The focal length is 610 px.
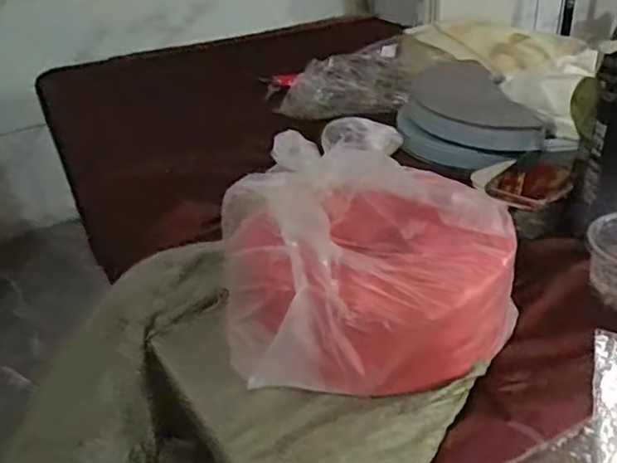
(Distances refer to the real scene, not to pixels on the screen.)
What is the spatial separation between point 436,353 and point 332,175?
201mm

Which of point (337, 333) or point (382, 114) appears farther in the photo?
point (382, 114)

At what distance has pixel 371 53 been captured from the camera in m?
1.104

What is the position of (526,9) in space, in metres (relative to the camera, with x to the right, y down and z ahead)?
(0.911, -0.929, 2.545)

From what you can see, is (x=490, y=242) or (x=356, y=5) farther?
(x=356, y=5)

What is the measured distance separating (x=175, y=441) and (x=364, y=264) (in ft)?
1.051

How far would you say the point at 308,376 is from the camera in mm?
533

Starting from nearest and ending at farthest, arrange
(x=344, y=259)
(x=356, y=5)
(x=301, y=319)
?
(x=301, y=319) < (x=344, y=259) < (x=356, y=5)

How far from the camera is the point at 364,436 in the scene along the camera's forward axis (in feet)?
1.755

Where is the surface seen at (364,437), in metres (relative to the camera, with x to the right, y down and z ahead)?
(0.049, 0.180, 0.532)

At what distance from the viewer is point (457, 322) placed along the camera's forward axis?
55.4 centimetres

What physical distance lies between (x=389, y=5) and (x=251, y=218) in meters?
1.692

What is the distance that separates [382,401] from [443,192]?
0.205m

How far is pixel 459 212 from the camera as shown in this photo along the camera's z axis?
0.571 m

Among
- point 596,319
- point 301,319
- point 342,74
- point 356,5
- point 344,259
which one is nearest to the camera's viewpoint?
point 301,319

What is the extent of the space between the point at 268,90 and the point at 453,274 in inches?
30.97

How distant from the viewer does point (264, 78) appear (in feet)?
3.940

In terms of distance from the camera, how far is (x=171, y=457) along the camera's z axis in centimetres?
69.6

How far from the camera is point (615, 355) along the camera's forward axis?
57.8 cm

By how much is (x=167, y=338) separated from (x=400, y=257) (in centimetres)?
28.7

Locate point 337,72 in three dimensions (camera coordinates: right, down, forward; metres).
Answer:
(0.051, -0.283, 1.084)

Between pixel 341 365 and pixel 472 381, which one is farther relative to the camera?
pixel 472 381

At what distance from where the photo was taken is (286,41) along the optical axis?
1.245 m
